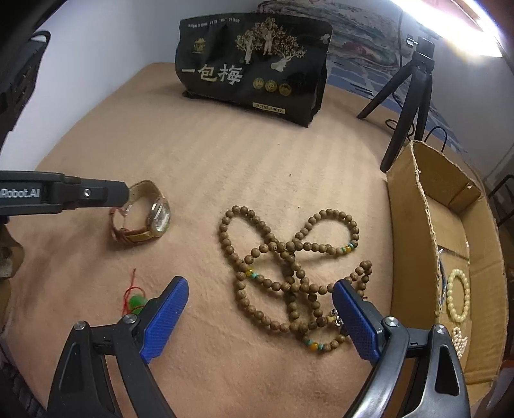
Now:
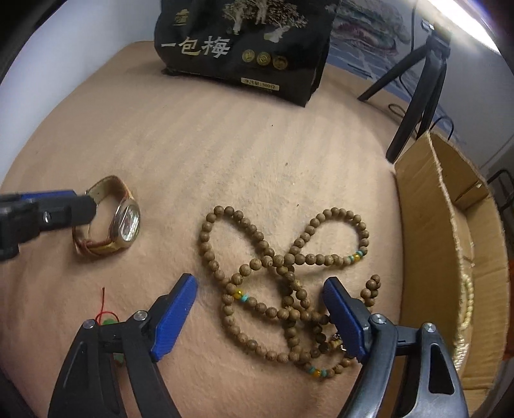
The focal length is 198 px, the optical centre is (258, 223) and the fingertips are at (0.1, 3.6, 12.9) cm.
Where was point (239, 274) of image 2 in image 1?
[251, 255]
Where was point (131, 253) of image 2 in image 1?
[162, 241]
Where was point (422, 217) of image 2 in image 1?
[406, 213]
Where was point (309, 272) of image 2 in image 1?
[308, 259]
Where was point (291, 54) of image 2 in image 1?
[294, 82]
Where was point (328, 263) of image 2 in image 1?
[322, 250]
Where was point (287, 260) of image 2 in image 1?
[288, 246]
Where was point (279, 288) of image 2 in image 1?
[283, 270]
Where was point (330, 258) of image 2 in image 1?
[324, 246]
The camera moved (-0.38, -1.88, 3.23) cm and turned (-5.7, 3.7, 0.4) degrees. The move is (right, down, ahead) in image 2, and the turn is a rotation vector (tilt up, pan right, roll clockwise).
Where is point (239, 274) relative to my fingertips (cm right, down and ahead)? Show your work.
In image 1: (251, 255)
Lens distortion: small
Corrected for the turn = (251, 255) rotated by (5.7, -3.7, -0.4) degrees = (238, 235)
Shift in y = 235 - 274 = -39 px
Pixels from centre = 235 - 223 = 12 px
Depth = (focal length * move down - pixels from centre * move ahead) / shift = (198 * (-1.88) - 12 * 3.23) / (-39) = (-372.24 - 38.76) / (-39) = -411 / (-39) = 10.5 cm
Right of the camera = (x - centre x) * depth / focal length = (239 - 258) * 10.5 / 198 = -1.0 cm
Down from the camera = (y - centre y) * depth / focal length = (274 - 223) * 10.5 / 198 = 2.7 cm
From the fingertips = (right, down, depth) - fingertips = (-1.0, 2.7, 10.5) - (0.1, 3.6, 12.9) = (-1.1, -0.9, -2.4) cm
Between the fingers? maybe
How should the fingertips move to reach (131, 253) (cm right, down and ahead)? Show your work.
In image 1: (162, 241)
Lens distortion: too large to triangulate
Depth ≈ 11.2 cm
Right of the camera ≈ -8.5 cm
Down from the camera ≈ 2.0 cm
From the fingertips = (right, down, depth) - fingertips = (-8.5, 2.0, 11.2) - (0.1, 3.6, 12.9) = (-8.6, -1.6, -1.7) cm
Between the fingers? no
